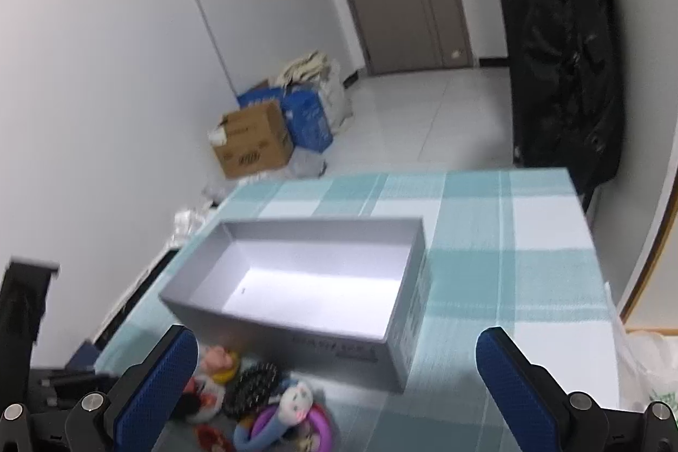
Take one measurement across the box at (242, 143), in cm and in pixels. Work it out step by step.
True span ≈ 28.7 cm
Edges: (215, 153), (287, 129)
Apparent span = √((287 - 215)² + (153 - 129)²) = 76 px
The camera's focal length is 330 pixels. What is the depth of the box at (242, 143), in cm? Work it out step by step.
Depth = focal length · true span / apparent span = 330 · 28.7 / 76 = 124.6 cm
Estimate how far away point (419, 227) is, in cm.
20.7
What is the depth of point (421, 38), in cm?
210.4
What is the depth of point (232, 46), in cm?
128.8
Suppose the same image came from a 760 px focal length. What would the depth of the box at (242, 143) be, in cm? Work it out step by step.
Depth = focal length · true span / apparent span = 760 · 28.7 / 76 = 287.0 cm
